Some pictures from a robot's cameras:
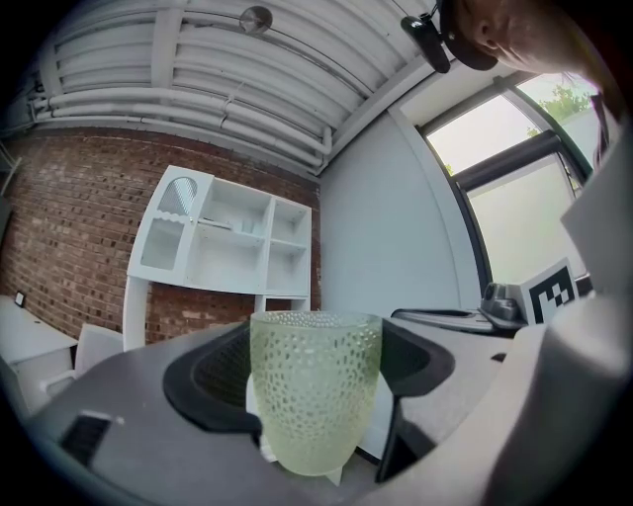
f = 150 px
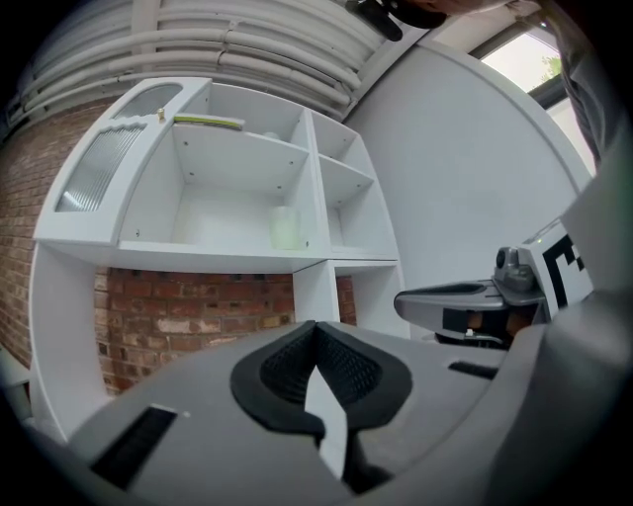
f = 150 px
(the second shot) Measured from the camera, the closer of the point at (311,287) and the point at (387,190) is the point at (311,287).
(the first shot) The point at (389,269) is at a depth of 846 mm.
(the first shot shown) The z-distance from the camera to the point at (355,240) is 1117 mm.
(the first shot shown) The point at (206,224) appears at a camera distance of 669 mm.
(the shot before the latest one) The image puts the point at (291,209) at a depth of 1091 mm.
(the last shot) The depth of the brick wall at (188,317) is 376 mm.
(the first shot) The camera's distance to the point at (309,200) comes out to 1570 mm.
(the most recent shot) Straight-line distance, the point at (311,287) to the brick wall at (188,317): 425 mm.
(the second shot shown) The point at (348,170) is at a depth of 474 mm.
